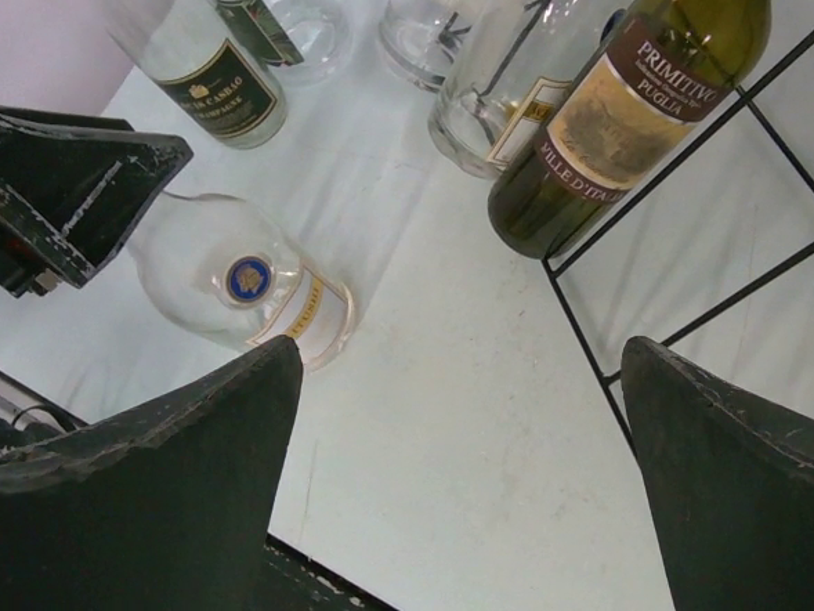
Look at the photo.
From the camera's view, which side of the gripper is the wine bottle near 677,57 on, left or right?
right
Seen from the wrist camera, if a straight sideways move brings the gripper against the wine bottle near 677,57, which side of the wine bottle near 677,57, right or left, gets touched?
left
